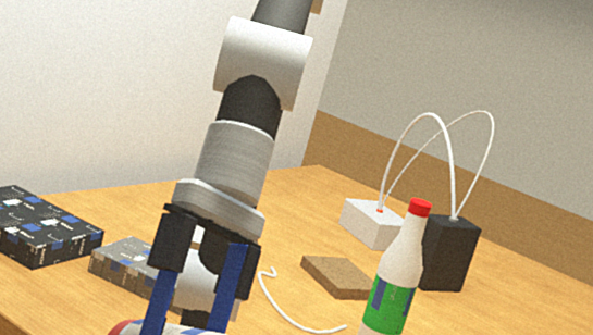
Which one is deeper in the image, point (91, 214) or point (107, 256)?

point (91, 214)

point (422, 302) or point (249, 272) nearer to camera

point (249, 272)

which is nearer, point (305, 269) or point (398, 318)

point (398, 318)

